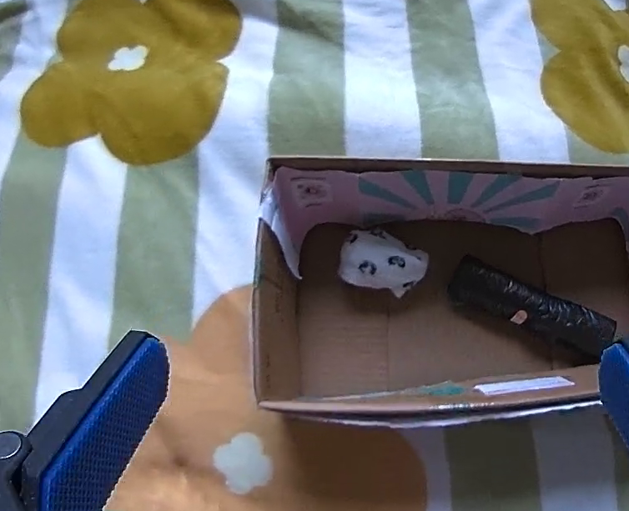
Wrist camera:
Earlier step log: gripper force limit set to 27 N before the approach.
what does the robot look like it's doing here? It looks like it's putting items into a cardboard box or taking them out.
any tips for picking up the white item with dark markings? Come straight down from above and pinch it gently, keeping the jaws clear of the cardboard walls.
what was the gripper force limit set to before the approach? 27 N
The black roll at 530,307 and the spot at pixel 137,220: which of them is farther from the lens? The spot at pixel 137,220 lies farther out.
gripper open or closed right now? Open, jaws wide apart
